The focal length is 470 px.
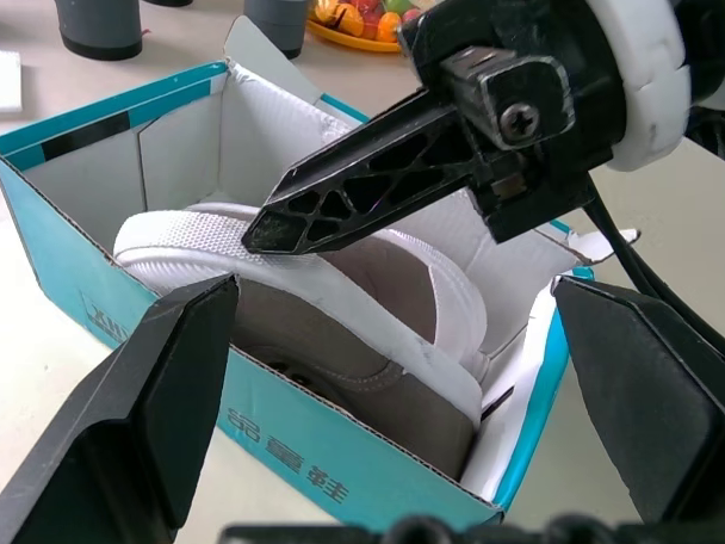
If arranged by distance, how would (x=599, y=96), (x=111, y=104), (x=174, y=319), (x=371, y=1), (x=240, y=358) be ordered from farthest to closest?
(x=371, y=1), (x=111, y=104), (x=240, y=358), (x=599, y=96), (x=174, y=319)

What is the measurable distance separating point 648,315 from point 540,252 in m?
0.140

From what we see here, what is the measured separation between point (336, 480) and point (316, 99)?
20.8 cm

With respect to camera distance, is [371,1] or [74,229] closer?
[74,229]

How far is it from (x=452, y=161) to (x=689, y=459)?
79 millimetres

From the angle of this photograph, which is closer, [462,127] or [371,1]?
[462,127]

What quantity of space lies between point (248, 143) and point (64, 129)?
0.098m

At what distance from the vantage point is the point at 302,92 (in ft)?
0.880

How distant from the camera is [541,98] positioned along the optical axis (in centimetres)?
8.8

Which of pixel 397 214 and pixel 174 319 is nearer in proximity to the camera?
pixel 174 319

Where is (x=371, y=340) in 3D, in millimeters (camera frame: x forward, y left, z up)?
(156, -3, -23)

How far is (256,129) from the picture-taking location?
0.253 metres

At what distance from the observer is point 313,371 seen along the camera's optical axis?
6.85 inches

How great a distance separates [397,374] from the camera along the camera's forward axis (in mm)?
167

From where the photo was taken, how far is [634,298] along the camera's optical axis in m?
0.081

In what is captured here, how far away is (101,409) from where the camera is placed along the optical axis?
60 mm

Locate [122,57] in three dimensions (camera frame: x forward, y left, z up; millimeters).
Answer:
(372, 193, 172)

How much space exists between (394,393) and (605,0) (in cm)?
13.1

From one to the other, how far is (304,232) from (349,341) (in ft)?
0.152

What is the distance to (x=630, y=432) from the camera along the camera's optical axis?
0.077 m

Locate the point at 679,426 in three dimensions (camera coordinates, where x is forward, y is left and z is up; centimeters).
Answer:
(6.6, -4.4, -2.2)

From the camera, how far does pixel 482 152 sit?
0.114 metres

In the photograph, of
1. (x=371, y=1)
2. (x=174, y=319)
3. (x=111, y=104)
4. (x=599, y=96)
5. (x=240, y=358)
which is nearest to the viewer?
(x=174, y=319)
